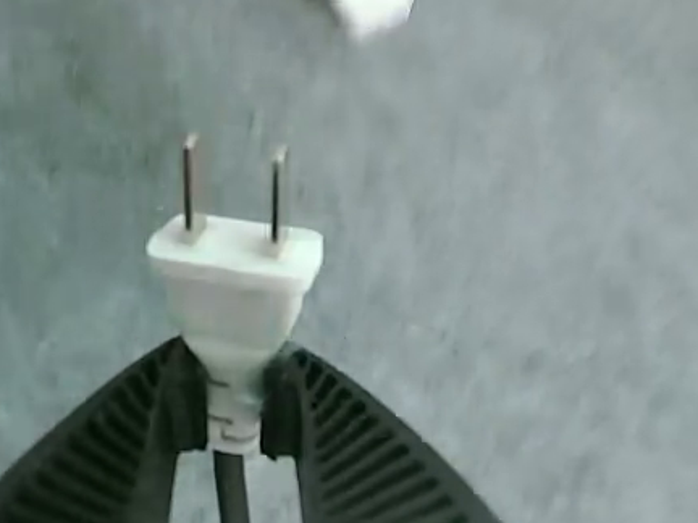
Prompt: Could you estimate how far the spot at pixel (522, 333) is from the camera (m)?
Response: 0.228

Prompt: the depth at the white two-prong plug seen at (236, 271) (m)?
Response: 0.109

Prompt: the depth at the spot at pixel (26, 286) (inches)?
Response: 7.7

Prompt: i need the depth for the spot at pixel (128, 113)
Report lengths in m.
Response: 0.206

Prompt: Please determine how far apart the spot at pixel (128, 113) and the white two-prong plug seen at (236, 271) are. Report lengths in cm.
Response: 11.6

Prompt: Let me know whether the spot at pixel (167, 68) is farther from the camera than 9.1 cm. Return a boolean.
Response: true

